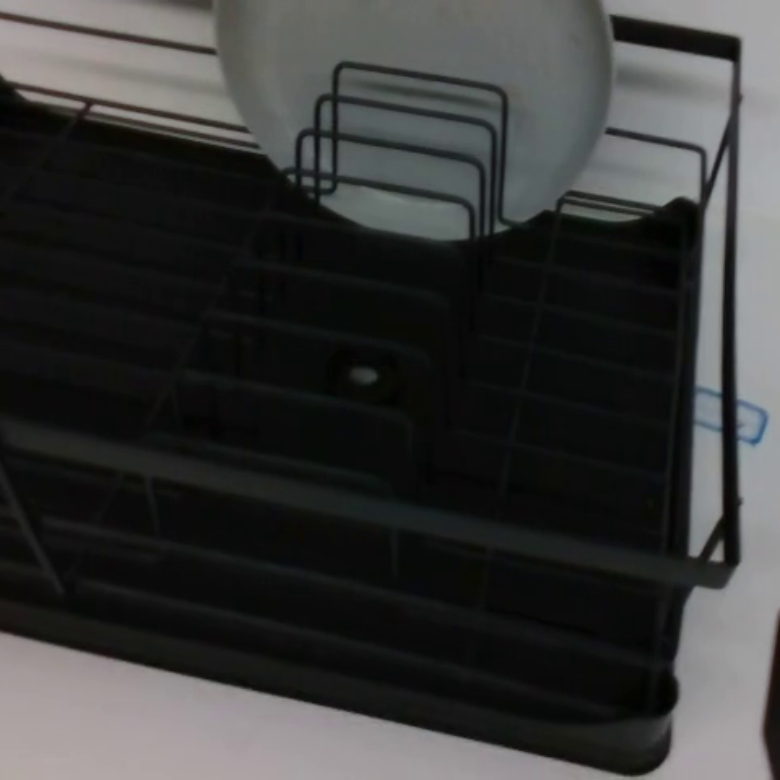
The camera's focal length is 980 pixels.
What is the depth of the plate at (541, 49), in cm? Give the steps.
Actual size ≈ 17.4 cm
Edges: (244, 119), (605, 119)
Size in pixels = 605 − 244 = 361 px
Distance from the camera = focal length × actual size ÷ size in pixels = 980 × 17.4 ÷ 361 = 47.2 cm
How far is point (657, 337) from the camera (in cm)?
45.1
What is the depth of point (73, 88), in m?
0.552
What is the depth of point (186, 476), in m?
0.263
